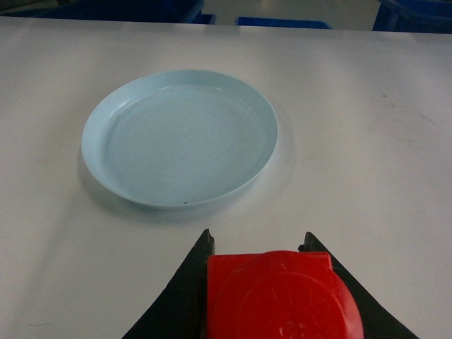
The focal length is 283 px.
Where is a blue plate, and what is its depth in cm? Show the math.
Location: (180, 138)
Endpoints: (81, 152), (278, 125)
Size in the image = √((278 − 81)² + (152 − 125)²) = 199 px
Physical size ≈ 18.3 cm
Depth = focal length × physical size / size in the image = 283 × 18.3 / 199 = 26.0 cm
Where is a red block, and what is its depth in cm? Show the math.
Location: (279, 297)
Endpoints: (207, 294), (351, 294)
Size in the image = 351 − 207 = 144 px
Physical size ≈ 3.2 cm
Depth = focal length × physical size / size in the image = 283 × 3.2 / 144 = 6.3 cm
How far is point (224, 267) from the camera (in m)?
0.073
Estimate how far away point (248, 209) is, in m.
0.238
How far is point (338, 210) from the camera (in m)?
0.240
